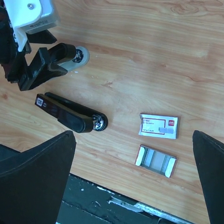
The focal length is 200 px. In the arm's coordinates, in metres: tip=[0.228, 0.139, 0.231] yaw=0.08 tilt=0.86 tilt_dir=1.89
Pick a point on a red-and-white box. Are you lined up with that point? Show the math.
Red-and-white box: pixel (158, 126)
Going straight down, the gripper lands at: (165, 114)
Offset right in the picture: about -0.011 m
Offset up in the picture: about -0.020 m
Picture right, in the arm's axes = (cos(yaw), sin(yaw)) = (cos(0.08), sin(0.08)) = (0.997, 0.080)
Picture up, in the arm's axes = (-sin(yaw), cos(yaw)) = (-0.080, 0.997)
Move = offset right * picture right + offset up * picture up = -0.011 * (0.997, 0.080) + (-0.020) * (-0.080, 0.997) = (-0.009, -0.021) m
Goal = tip + move = (0.228, 0.139) + (-0.009, -0.021) = (0.219, 0.118) m
Length of the move = sqrt((-0.009)^2 + (-0.021)^2) = 0.023 m
Lined up (within 0.02 m)? 0.023 >= 0.02, so no
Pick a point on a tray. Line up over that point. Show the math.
Tray: pixel (139, 155)
Going straight down, the gripper lands at: (165, 114)
Offset right in the picture: about -0.046 m
Offset up in the picture: about -0.076 m
Picture right, in the arm's axes = (cos(yaw), sin(yaw)) = (cos(0.08), sin(0.08)) = (0.997, 0.080)
Picture up, in the arm's axes = (-sin(yaw), cos(yaw)) = (-0.080, 0.997)
Move = offset right * picture right + offset up * picture up = -0.046 * (0.997, 0.080) + (-0.076) * (-0.080, 0.997) = (-0.040, -0.079) m
Goal = tip + move = (0.228, 0.139) + (-0.040, -0.079) = (0.188, 0.060) m
Length of the move = sqrt((-0.040)^2 + (-0.079)^2) = 0.089 m
Lined up to begin with (within 0.02 m)? 0.089 >= 0.02, so no
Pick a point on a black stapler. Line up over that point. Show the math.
Black stapler: pixel (71, 114)
Going straight down, the gripper lands at: (165, 114)
Offset right in the picture: about -0.152 m
Offset up in the picture: about 0.003 m
Picture right, in the arm's axes = (cos(yaw), sin(yaw)) = (cos(0.08), sin(0.08)) = (0.997, 0.080)
Picture up, in the arm's axes = (-sin(yaw), cos(yaw)) = (-0.080, 0.997)
Move = offset right * picture right + offset up * picture up = -0.152 * (0.997, 0.080) + 0.003 * (-0.080, 0.997) = (-0.152, -0.009) m
Goal = tip + move = (0.228, 0.139) + (-0.152, -0.009) = (0.076, 0.130) m
Length of the move = sqrt((-0.152)^2 + (-0.009)^2) = 0.152 m
Lined up to begin with (within 0.02 m)? 0.152 >= 0.02, so no
